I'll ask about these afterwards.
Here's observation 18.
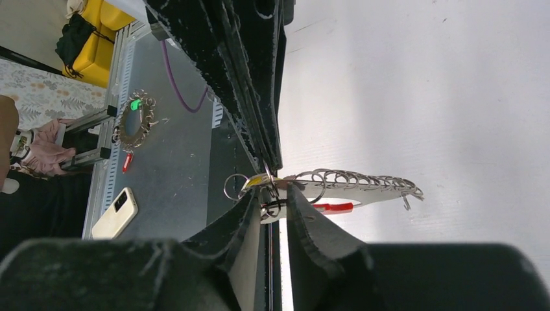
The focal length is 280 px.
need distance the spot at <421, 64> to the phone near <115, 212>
710 mm
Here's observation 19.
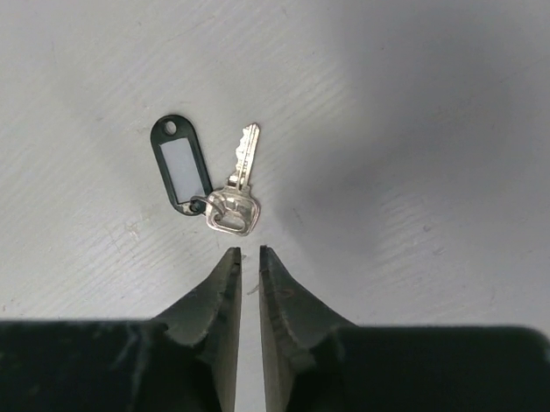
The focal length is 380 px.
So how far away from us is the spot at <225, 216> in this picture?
184 mm
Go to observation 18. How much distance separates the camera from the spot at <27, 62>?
2121 mm
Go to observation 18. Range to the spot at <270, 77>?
118 mm
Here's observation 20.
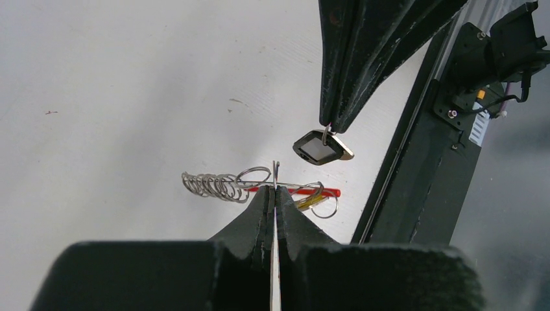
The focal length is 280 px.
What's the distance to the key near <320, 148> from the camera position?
154 mm
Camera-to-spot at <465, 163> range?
468 mm
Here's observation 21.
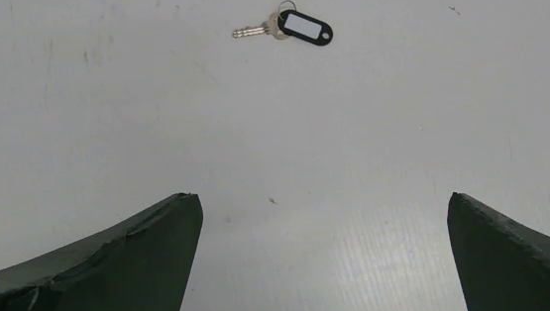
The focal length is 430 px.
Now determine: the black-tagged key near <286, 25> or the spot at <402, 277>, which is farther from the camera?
the black-tagged key near <286, 25>
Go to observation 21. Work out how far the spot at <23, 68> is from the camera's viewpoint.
359 mm
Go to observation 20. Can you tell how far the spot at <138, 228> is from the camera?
328 mm
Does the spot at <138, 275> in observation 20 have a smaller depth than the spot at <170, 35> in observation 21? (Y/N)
Y
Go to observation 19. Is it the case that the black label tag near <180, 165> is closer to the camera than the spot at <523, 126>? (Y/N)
N
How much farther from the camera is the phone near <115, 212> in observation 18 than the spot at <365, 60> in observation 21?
319 mm
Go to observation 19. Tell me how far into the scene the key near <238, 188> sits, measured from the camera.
179 mm
